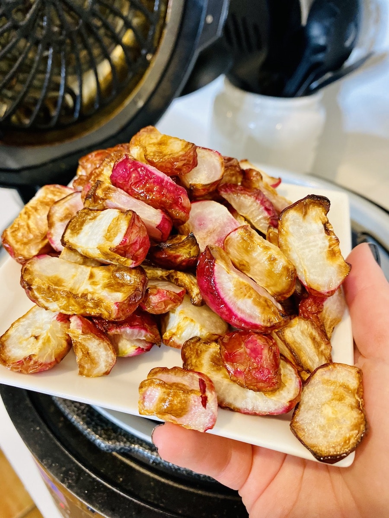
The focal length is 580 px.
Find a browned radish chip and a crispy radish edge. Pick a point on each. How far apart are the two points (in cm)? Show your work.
Browned radish chip: pixel (83, 287), depth ≈ 20.2 cm
Crispy radish edge: pixel (320, 409), depth ≈ 19.1 cm
Offset in the image plane ≈ 8.9 cm
Depth offset = 20.2 - 19.1 = 1.1 cm
Straight-line distance = sqrt(offset in the image plane^2 + depth offset^2) = sqrt(8.9^2 + 1.1^2) = 9.0 cm
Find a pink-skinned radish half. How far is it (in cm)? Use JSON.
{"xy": [237, 393], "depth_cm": 19.2}
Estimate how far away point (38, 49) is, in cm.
24.6
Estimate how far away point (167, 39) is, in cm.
26.3
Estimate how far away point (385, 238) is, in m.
0.296
